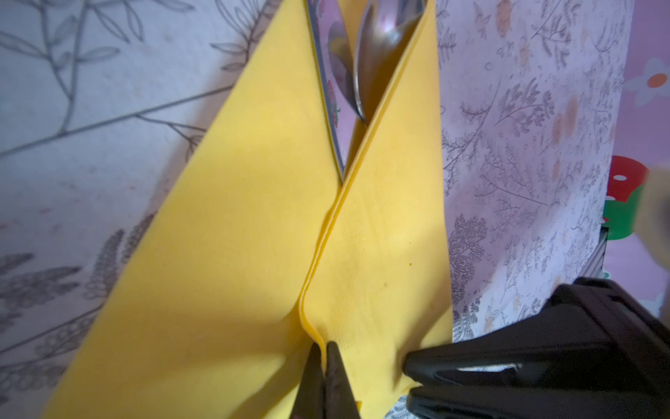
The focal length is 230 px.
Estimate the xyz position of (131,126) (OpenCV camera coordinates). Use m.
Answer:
(-0.048, -0.022, 0.058)

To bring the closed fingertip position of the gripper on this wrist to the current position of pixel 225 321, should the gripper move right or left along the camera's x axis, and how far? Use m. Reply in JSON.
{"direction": "left", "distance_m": 0.031}

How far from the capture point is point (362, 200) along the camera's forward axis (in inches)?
3.69

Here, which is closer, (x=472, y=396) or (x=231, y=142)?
(x=231, y=142)

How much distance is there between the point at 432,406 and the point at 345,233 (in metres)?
0.080

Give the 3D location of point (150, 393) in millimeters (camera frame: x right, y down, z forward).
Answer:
(-49, 45, 66)

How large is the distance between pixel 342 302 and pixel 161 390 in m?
0.063

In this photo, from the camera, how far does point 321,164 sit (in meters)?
0.085

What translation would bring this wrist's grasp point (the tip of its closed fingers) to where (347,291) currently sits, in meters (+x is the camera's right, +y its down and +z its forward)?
(0.010, -0.023, 0.003)

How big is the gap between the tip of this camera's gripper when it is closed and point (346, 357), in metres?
0.013

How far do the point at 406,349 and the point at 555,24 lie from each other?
259 mm

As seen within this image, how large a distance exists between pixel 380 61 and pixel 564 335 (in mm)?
130

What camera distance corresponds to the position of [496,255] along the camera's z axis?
189 millimetres

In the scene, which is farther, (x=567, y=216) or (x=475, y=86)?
(x=567, y=216)

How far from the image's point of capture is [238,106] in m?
0.068

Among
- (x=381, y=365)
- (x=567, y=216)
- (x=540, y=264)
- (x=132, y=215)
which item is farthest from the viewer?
(x=567, y=216)

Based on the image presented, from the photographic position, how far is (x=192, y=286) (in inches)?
2.67

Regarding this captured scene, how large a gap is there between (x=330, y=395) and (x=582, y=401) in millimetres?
90

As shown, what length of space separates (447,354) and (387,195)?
2.97 inches

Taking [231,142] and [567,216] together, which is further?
[567,216]

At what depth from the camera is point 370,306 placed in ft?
0.338

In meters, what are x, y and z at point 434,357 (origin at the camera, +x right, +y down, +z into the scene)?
(0.051, 0.061, 0.110)

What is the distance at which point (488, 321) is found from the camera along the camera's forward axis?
200 millimetres

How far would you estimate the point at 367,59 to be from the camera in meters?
0.086

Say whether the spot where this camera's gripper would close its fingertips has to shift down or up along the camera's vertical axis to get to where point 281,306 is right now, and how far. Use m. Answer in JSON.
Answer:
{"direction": "up", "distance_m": 0.022}

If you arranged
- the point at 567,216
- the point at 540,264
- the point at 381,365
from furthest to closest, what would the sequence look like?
the point at 567,216, the point at 540,264, the point at 381,365

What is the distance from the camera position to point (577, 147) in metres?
0.267
